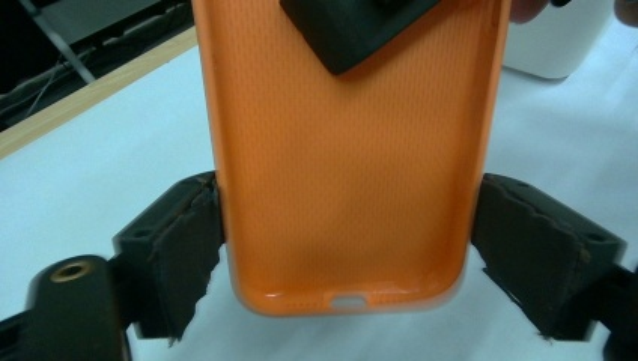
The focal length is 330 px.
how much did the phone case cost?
can't tell from the photo
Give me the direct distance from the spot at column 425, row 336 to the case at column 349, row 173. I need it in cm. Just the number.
12.2
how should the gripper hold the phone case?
gently by its sides, without squeezing hard
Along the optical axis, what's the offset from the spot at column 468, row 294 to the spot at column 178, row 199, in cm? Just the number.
-10.3
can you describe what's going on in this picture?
an orange phone case is held upright between two dark gripper fingers above a white surface. a black object overlaps the top of it, and a bit of a hand shows at the upper right. there's a wooden edge and a dark area with cables at the upper left.
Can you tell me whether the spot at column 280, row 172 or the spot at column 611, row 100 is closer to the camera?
spot at column 280, row 172
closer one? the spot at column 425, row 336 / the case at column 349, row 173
case at column 349, row 173
